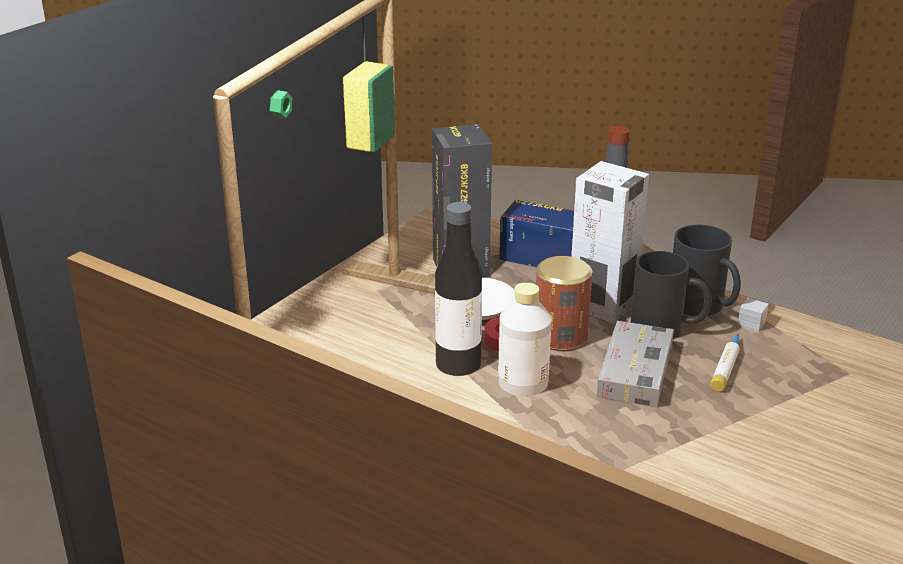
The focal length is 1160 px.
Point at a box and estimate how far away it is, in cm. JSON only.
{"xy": [462, 184], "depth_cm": 164.8}
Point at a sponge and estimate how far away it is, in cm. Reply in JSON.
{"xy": [369, 106], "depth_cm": 144.8}
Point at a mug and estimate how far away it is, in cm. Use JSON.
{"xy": [707, 266], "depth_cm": 159.9}
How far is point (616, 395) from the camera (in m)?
1.460
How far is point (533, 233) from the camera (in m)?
1.735
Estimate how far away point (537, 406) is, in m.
1.453
